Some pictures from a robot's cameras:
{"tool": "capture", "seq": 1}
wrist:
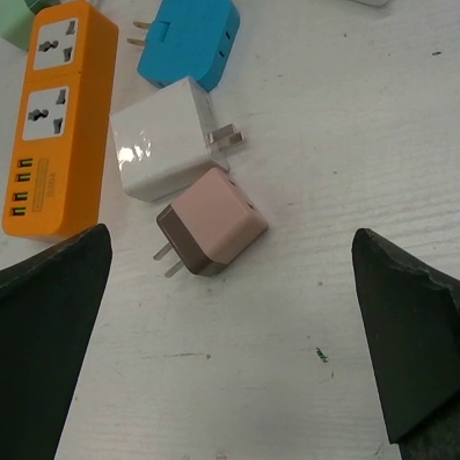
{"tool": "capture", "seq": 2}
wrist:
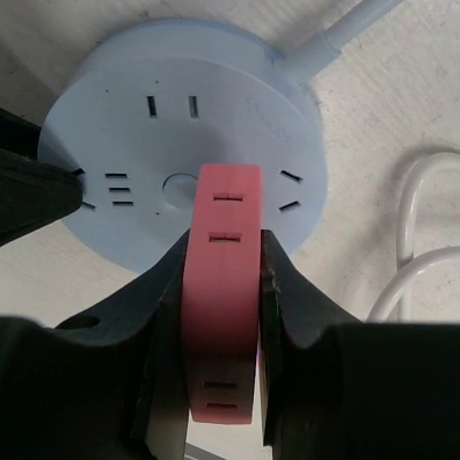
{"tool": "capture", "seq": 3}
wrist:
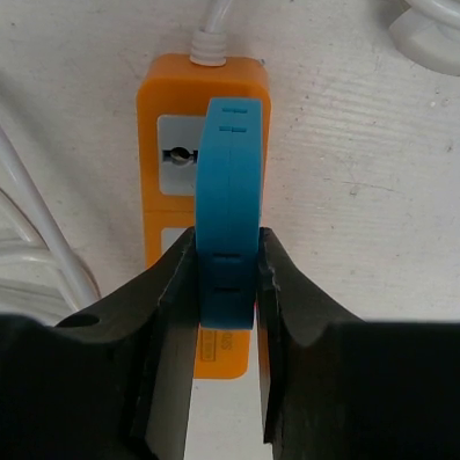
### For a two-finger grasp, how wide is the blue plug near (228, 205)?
1.6 cm.

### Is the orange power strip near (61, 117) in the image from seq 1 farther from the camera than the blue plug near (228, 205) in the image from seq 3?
Yes.

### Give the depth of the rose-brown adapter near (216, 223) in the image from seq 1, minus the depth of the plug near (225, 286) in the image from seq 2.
13.6 cm.

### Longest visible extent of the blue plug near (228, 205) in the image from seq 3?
6.9 cm.

